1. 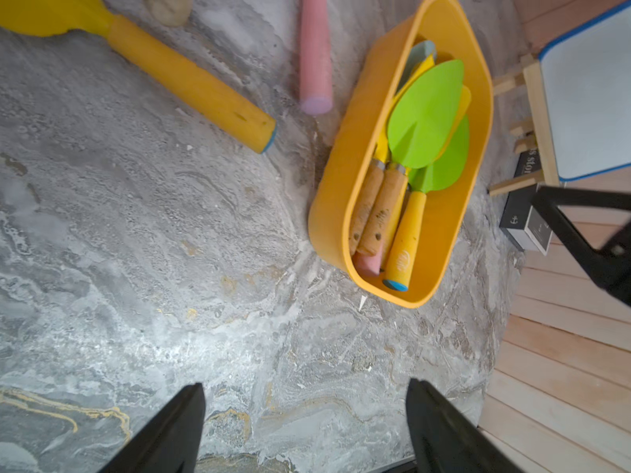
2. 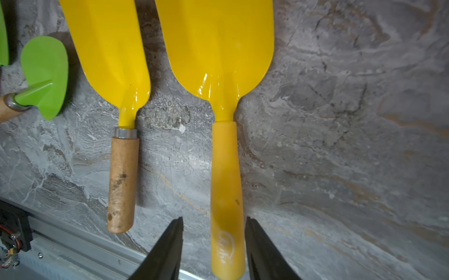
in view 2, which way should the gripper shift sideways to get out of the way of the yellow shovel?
Right.
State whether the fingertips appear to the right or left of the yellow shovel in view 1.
Right.
